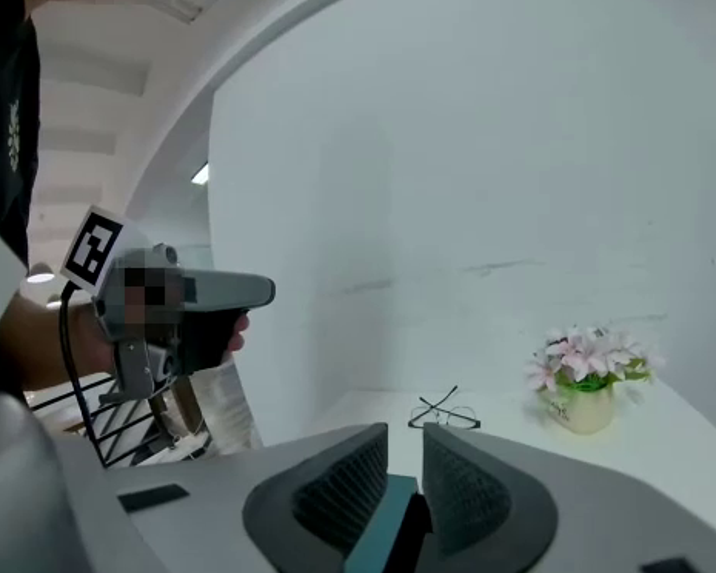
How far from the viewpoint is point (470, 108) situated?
1.408ft

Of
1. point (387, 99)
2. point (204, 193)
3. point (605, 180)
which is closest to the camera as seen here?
point (605, 180)

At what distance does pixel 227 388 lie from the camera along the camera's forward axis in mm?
2628

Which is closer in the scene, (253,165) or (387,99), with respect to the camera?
(387,99)

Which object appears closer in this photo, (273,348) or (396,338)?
(396,338)

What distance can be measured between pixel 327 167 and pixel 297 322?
46.6cm

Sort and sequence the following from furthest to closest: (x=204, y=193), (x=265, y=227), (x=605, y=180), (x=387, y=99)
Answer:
(x=204, y=193)
(x=265, y=227)
(x=387, y=99)
(x=605, y=180)

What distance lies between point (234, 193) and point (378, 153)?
0.593 meters

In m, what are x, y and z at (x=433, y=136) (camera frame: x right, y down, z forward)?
(0.161, -0.355, 0.480)

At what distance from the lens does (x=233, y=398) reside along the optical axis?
2470 mm

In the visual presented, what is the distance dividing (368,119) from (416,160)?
0.623ft

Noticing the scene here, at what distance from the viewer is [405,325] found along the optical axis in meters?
0.553

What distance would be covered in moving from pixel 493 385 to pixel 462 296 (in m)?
0.229

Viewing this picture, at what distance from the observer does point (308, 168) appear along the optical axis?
66.1 cm

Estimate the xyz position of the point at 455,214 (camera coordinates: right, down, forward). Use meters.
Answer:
(0.207, -0.162, 0.474)

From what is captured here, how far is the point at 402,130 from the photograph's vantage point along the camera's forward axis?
515 mm

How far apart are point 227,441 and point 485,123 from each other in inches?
108.13

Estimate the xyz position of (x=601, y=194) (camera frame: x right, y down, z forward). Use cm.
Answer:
(48.1, -20.9, 30.6)

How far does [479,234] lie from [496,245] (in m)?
0.043

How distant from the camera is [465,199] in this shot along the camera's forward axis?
1.504 ft

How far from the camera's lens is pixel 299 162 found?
0.678 metres

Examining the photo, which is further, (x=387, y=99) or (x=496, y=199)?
(x=387, y=99)

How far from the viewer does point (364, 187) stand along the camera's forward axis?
0.579 meters
